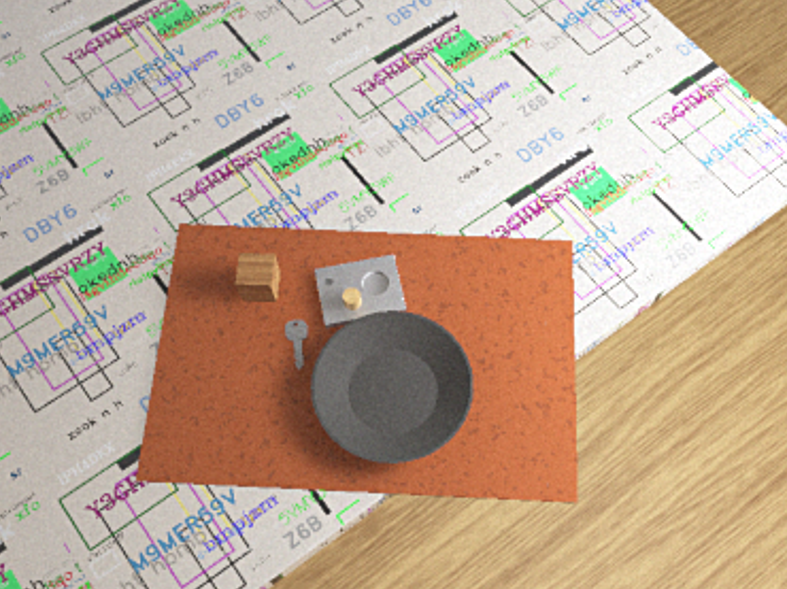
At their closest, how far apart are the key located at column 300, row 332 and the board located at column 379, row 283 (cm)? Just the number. 1.8
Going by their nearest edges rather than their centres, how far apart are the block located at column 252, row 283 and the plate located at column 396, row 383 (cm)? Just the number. 7.5
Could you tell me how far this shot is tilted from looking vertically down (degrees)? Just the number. 26
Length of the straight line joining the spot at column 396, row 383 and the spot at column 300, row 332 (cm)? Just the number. 10.9
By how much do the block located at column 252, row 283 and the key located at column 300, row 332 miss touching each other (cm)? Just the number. 2.6
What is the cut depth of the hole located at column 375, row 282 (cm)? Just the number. 0.7
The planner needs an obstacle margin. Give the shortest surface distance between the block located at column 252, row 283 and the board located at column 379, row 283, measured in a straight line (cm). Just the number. 3.5
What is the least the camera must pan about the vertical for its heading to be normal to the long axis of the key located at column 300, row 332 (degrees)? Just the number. 84
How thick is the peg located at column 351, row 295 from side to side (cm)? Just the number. 1.7
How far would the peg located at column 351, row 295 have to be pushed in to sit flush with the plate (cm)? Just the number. 1.5
